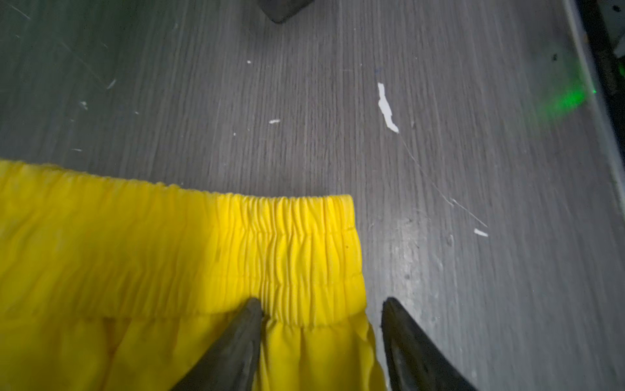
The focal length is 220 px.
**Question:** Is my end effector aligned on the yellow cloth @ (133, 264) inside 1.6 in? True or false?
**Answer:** false

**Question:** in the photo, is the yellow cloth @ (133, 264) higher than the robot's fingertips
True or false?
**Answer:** true

